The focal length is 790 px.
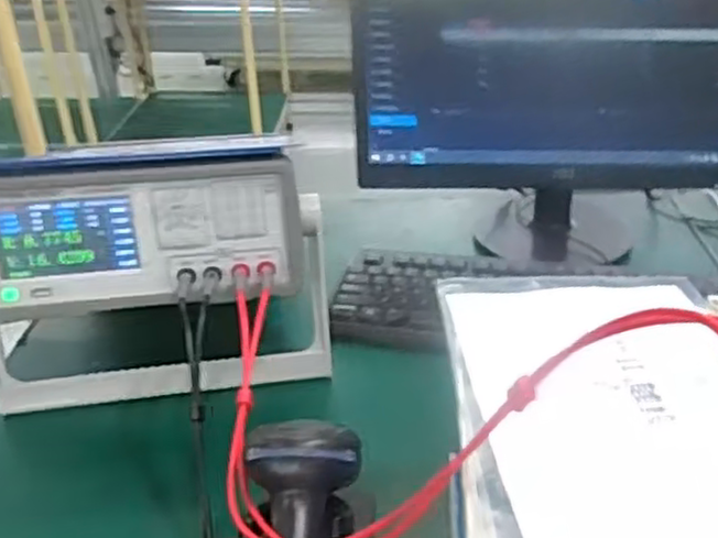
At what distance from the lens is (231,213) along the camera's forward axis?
61.0cm

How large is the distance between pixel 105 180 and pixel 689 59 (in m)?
0.559

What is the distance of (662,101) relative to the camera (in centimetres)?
78.2

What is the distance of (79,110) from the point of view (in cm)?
261.6

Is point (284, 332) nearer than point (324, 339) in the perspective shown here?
No

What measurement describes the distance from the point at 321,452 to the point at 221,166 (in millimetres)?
255

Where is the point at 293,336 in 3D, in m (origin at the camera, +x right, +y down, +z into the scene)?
(-0.060, 0.064, 0.744)

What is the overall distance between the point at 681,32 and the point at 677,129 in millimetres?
95

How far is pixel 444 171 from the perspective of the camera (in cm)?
84.1

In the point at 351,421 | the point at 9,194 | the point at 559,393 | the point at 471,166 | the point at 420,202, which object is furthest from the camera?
the point at 420,202

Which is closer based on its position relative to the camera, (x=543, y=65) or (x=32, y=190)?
(x=32, y=190)

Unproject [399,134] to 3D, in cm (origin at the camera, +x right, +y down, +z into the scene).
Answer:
(4.3, -13.9, 83.3)

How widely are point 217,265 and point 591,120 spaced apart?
42.9cm

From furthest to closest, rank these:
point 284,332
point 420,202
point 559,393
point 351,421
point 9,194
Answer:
point 420,202, point 284,332, point 351,421, point 9,194, point 559,393

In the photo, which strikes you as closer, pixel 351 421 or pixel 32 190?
pixel 32 190

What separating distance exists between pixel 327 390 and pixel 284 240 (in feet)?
0.482

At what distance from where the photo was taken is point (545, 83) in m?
0.806

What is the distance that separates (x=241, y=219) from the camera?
612 millimetres

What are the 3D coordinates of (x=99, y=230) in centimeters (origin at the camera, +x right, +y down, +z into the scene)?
(-18.8, -2.7, 60.3)

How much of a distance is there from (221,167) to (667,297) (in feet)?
1.096

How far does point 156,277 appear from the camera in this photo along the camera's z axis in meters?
0.606

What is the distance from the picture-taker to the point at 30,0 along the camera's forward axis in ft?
7.747

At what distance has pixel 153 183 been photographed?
0.600m
